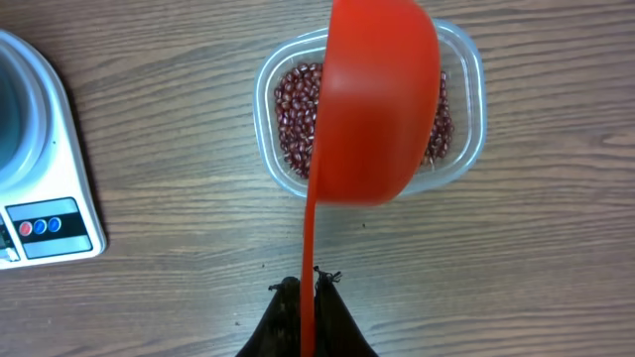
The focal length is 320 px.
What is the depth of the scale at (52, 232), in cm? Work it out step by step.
Physical size ≈ 18.0 cm
Opposite edges: (53, 68), (53, 262)
Size in pixels = 262 − 68 = 194 px
Distance = focal length × physical size ÷ size in pixels = 320 × 18.0 ÷ 194 = 29.7 cm
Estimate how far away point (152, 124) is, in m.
0.300
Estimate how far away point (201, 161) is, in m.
0.304
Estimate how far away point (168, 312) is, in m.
0.327
